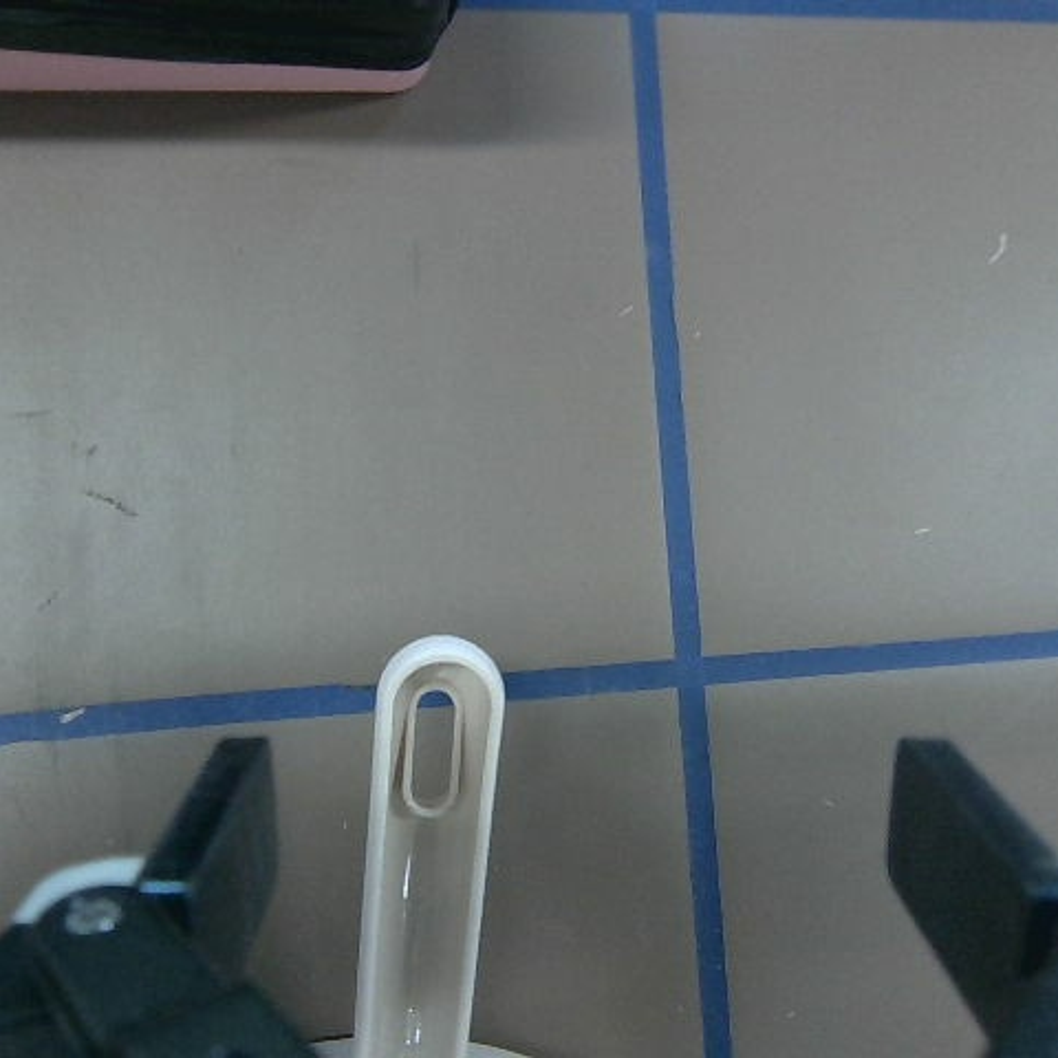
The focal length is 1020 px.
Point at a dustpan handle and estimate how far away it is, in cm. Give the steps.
Position in the image: (426, 854)
Edges: (366, 845), (485, 852)
Size in the image = √((485 - 366)² + (852 - 845)²) = 119 px
Physical size ≈ 3.9 cm
Distance = focal length × physical size / size in the image = 1020 × 3.9 / 119 = 33.4 cm
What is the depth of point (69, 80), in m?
0.326
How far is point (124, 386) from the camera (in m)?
0.334
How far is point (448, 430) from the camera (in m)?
0.347
